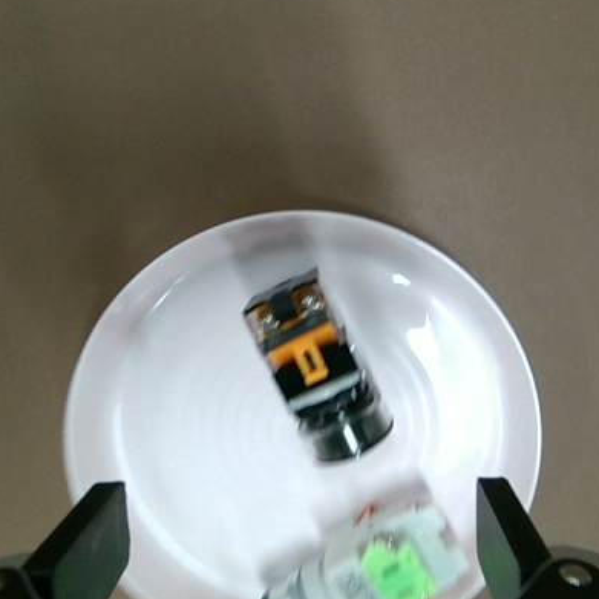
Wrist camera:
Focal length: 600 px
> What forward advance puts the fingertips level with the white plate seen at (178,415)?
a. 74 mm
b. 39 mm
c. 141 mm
a.
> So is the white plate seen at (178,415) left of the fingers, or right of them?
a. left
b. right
a.
